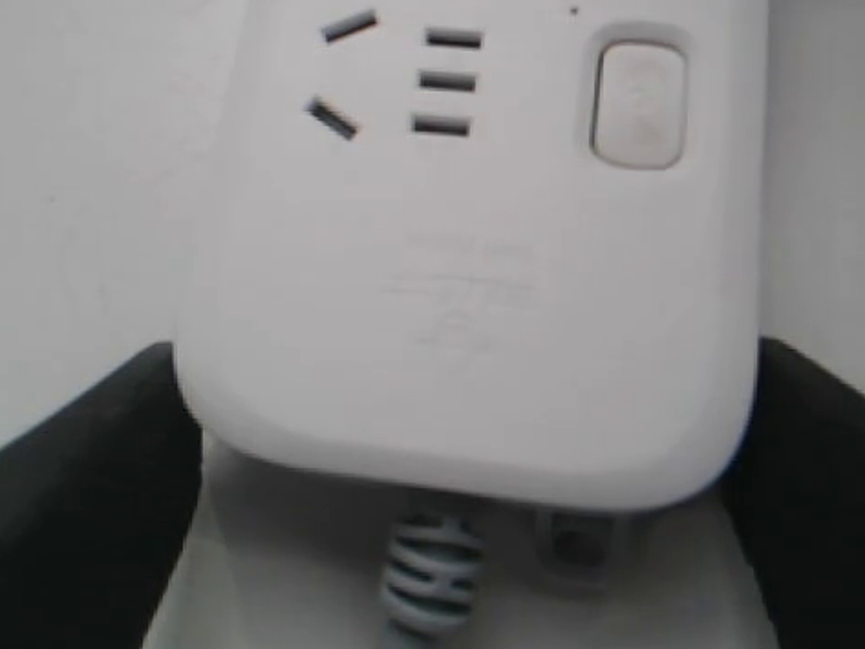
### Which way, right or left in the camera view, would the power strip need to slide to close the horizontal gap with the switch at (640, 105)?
Right.

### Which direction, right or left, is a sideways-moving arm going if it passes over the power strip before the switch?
Right.

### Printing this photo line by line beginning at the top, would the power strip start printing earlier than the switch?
No.

